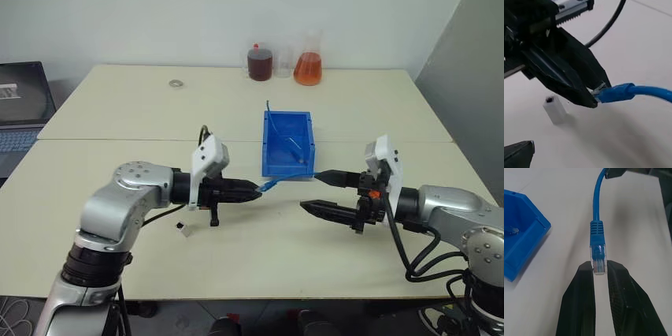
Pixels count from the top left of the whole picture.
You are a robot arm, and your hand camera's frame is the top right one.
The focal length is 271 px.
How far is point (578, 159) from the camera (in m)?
0.305
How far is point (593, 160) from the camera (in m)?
0.300
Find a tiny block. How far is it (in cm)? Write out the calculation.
Location: (554, 108)
Edges: (547, 96), (562, 123)
Apparent size = √((562 - 547)² + (123 - 96)²) = 31 px
Real size ≈ 4.0 cm
Distance from the camera = focal length × real size / apparent size = 271 × 4.0 / 31 = 35.0 cm
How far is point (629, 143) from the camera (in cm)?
29.9
